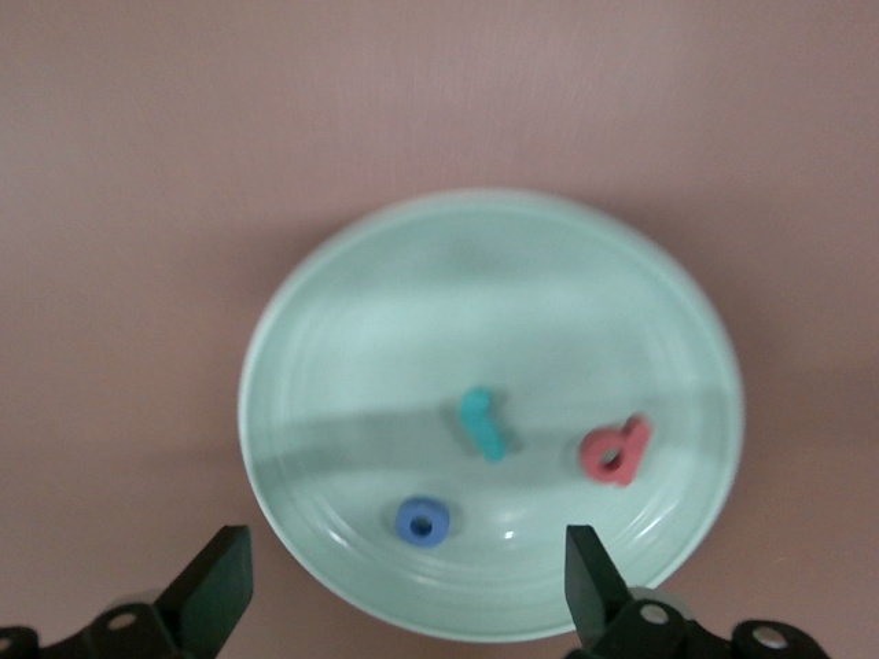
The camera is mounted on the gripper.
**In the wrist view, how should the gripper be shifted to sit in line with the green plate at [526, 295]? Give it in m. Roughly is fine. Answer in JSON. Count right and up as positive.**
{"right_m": 0.04, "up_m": 0.07}

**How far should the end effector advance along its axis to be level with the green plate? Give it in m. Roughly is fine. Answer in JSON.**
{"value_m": 0.05}

